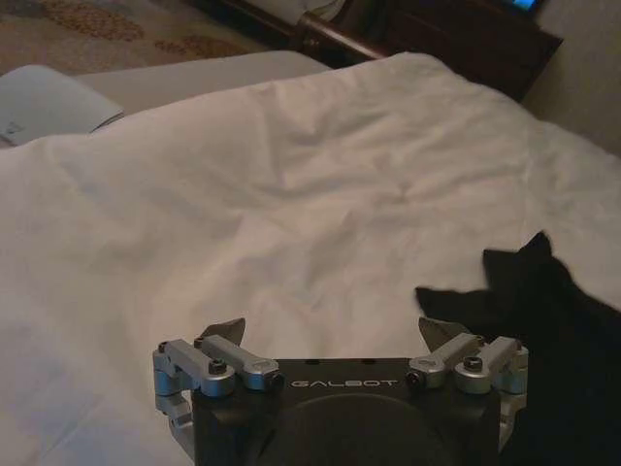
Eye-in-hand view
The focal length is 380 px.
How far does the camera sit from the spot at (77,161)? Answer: 30cm
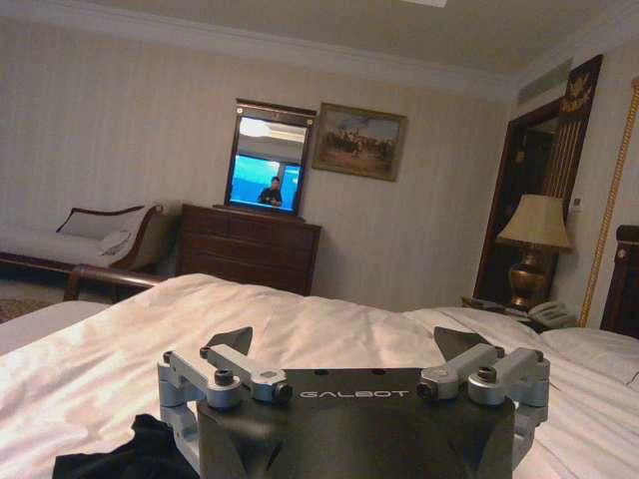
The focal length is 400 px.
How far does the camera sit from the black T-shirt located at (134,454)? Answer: 52cm
